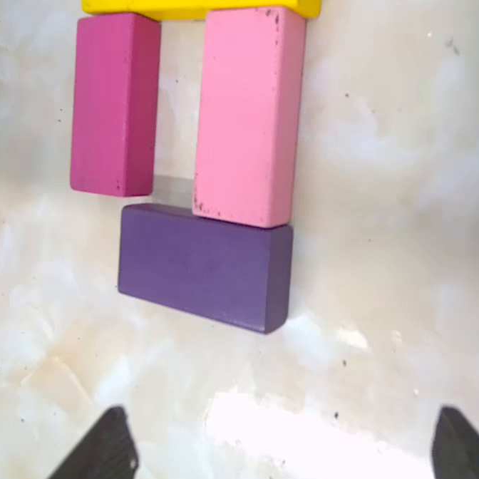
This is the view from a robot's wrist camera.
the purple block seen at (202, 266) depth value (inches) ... 5.9
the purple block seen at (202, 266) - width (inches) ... 1.1
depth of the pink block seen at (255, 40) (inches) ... 5.6
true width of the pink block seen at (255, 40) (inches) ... 1.2
